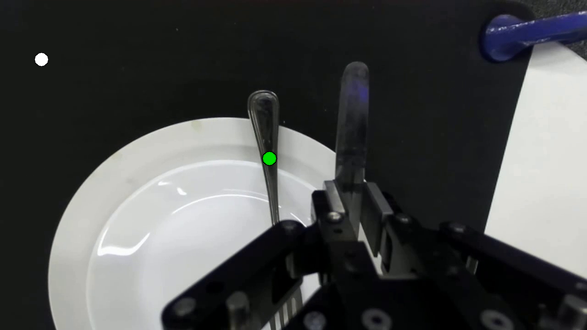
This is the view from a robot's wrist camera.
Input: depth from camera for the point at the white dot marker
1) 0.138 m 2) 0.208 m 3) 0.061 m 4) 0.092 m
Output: 2
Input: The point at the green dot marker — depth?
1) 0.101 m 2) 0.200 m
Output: 2
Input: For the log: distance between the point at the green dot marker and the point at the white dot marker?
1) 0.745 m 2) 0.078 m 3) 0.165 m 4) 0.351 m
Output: 3
